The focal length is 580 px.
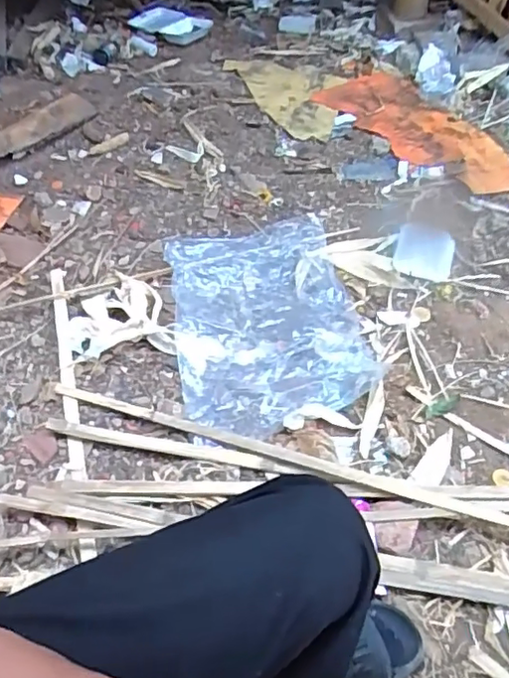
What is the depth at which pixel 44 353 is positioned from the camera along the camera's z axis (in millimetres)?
1134

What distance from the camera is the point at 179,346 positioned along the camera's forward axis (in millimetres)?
1122

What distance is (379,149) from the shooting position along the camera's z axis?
1.564 m

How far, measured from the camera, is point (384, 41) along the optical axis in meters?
1.825

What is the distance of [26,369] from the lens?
43.70 inches

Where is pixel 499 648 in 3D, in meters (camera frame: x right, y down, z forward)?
(0.334, 0.422, 0.784)

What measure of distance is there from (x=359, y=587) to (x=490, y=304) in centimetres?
92.9

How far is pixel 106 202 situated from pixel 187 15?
0.974 meters

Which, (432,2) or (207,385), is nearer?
(207,385)

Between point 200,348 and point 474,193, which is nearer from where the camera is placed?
point 200,348

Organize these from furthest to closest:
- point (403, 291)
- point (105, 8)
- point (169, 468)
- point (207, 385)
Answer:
point (105, 8), point (403, 291), point (207, 385), point (169, 468)

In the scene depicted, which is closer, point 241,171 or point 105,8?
point 241,171

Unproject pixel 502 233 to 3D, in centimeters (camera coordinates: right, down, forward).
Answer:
(56.6, -24.0, 131.9)

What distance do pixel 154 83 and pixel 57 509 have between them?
1.372m

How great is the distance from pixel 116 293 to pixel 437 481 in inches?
28.51

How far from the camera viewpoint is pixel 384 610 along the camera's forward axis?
2.605ft

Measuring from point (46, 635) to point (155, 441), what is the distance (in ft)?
2.079

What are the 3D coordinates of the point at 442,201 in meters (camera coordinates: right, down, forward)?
(0.456, -0.334, 1.399)

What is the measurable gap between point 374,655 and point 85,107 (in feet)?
5.193

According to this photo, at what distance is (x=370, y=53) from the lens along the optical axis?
183.9 cm

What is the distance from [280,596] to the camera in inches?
14.50

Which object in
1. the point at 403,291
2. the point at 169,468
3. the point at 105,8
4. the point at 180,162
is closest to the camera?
the point at 169,468

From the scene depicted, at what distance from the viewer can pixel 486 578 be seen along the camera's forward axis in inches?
32.55
